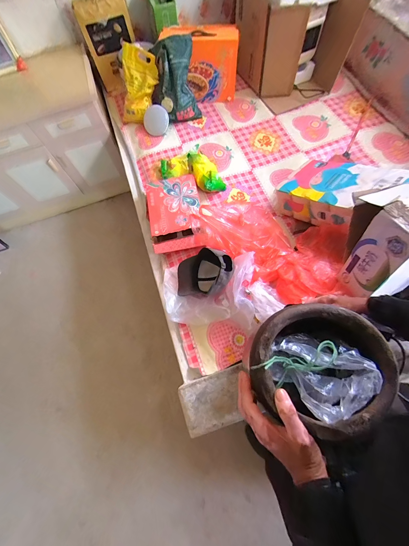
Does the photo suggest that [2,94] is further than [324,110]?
Yes

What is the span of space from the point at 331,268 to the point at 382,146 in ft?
2.64

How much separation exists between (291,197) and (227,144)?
53.4 centimetres

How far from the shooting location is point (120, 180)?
5.750 ft

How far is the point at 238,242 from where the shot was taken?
0.88 meters

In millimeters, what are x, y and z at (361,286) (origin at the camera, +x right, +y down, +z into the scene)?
(487, 42, 737)

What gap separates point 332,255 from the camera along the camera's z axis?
92.2 centimetres

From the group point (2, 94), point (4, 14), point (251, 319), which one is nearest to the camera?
point (251, 319)

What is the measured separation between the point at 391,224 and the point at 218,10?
6.639 ft

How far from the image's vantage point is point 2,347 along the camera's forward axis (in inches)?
59.67

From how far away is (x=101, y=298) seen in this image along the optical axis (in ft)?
5.52

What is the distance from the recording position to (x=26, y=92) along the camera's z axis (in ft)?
4.75

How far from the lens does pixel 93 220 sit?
70.87 inches

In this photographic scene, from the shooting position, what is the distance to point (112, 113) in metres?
1.51

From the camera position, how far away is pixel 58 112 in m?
1.30

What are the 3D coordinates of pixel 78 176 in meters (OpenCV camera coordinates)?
(-0.874, -0.671, 1.642)

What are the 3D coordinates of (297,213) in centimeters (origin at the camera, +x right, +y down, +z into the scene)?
(41.1, -26.0, 104.4)

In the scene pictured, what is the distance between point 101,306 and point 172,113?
4.240 ft

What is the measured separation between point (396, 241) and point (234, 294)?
47.3cm

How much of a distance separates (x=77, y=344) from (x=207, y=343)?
42.70 inches

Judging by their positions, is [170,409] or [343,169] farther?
[170,409]

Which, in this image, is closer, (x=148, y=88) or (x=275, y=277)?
(x=275, y=277)

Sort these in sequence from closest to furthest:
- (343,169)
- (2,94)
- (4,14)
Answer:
(343,169), (4,14), (2,94)
